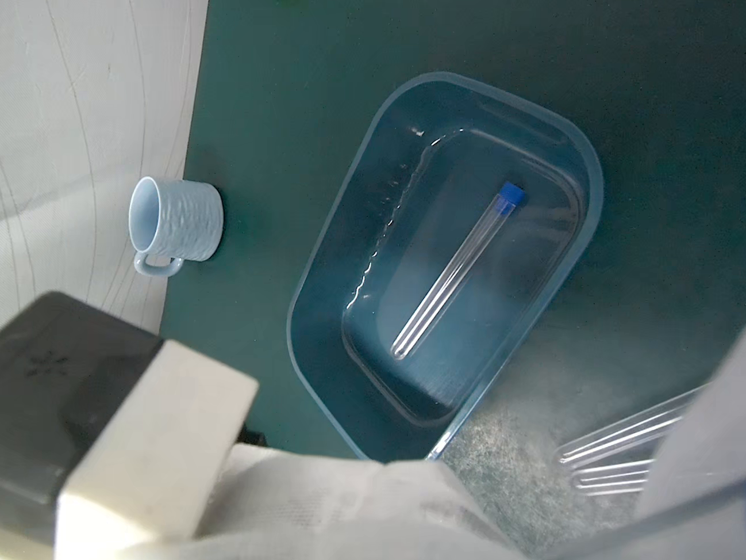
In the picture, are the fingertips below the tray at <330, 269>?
Yes.
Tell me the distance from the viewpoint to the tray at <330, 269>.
I'd estimate 13 in.
